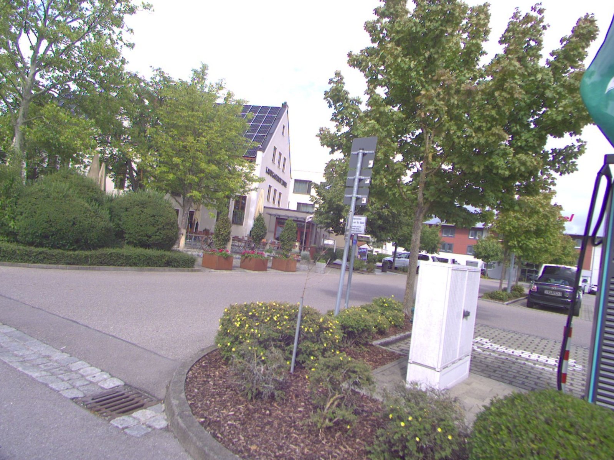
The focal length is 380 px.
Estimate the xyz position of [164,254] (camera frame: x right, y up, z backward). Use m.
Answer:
(-4.34, -0.72, -11.39)

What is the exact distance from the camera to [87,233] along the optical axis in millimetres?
9551

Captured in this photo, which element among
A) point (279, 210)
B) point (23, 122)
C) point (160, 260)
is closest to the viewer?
point (160, 260)

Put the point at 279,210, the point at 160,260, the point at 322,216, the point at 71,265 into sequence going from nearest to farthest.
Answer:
the point at 71,265
the point at 160,260
the point at 322,216
the point at 279,210

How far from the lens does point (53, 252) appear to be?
356 inches

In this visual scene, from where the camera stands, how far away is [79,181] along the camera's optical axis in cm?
1025

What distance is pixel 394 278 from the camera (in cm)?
2132

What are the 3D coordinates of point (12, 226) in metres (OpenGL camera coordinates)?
(-6.88, 0.08, -8.67)

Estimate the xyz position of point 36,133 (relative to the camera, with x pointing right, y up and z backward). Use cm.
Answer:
(-1096, 375, -1513)

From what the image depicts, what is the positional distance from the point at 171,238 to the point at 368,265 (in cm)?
1409

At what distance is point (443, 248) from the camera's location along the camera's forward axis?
243ft

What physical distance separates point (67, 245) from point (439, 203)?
900cm

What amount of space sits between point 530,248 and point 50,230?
18123mm

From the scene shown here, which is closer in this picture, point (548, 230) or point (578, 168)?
point (578, 168)

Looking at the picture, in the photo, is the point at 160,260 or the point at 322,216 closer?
the point at 160,260

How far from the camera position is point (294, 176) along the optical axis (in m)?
50.6

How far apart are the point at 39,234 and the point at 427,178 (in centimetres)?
903

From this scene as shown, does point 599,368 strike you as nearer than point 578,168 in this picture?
Yes

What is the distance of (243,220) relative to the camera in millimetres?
32049

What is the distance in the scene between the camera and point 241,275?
1310cm

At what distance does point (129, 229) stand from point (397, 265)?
84.6 feet

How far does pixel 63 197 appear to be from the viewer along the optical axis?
9280 millimetres

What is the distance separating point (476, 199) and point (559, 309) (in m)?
11.1
